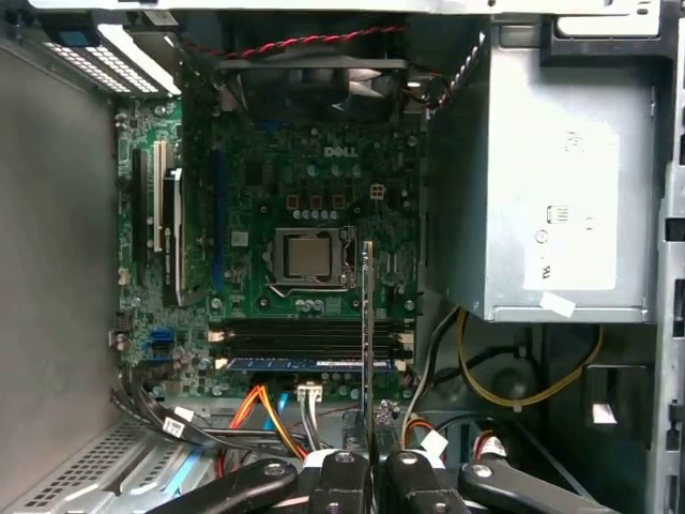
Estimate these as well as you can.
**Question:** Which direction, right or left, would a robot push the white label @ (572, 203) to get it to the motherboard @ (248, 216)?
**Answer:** Left

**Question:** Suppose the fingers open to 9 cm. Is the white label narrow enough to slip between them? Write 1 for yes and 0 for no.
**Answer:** 1

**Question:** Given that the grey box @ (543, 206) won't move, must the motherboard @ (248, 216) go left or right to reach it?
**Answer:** Right

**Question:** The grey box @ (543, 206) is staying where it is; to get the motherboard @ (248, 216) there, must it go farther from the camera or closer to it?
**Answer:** Closer

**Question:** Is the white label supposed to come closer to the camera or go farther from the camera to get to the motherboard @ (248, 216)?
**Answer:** Farther

